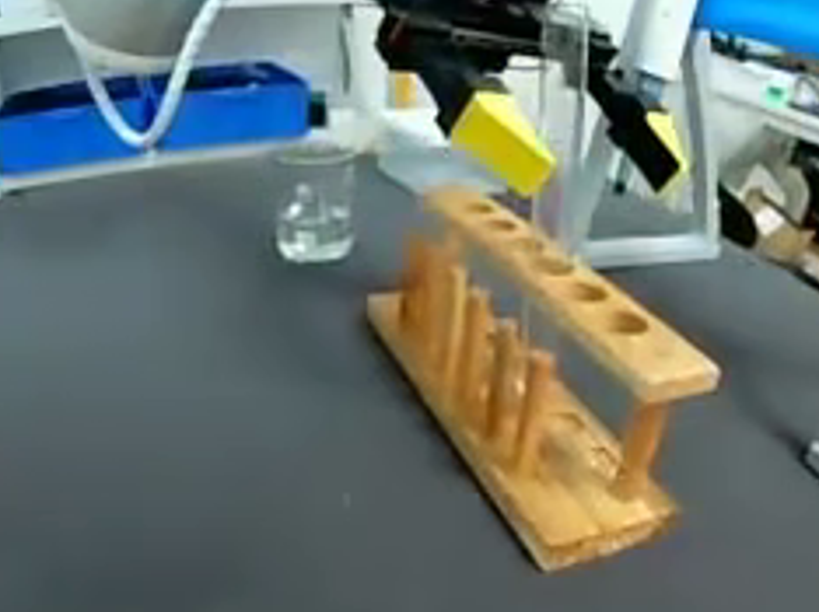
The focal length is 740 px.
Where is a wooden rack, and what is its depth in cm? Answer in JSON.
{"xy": [572, 487], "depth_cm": 31.4}
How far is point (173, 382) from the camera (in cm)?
41.1
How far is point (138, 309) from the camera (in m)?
0.489
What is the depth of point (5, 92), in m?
2.000
